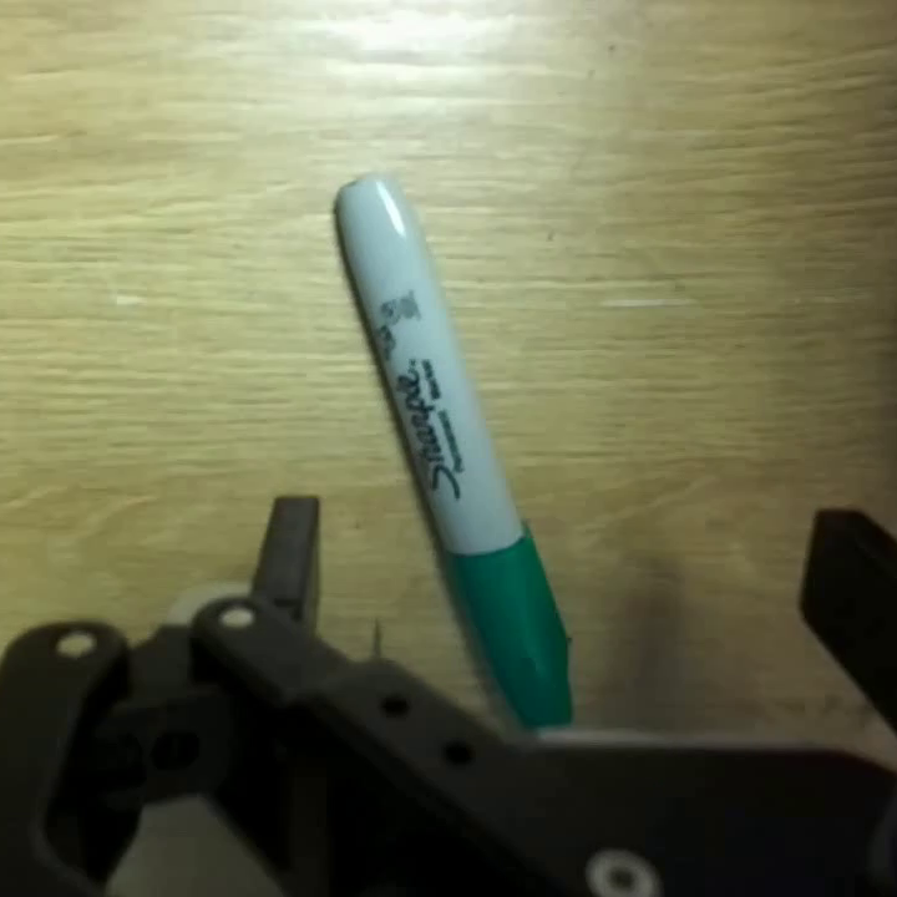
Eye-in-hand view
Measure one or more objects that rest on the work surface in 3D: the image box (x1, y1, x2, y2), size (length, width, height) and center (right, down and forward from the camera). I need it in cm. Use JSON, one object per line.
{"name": "green sharpie marker", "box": [335, 177, 572, 728], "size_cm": [13.5, 2.1, 2.4], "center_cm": [0.2, 0.3, 21.8]}

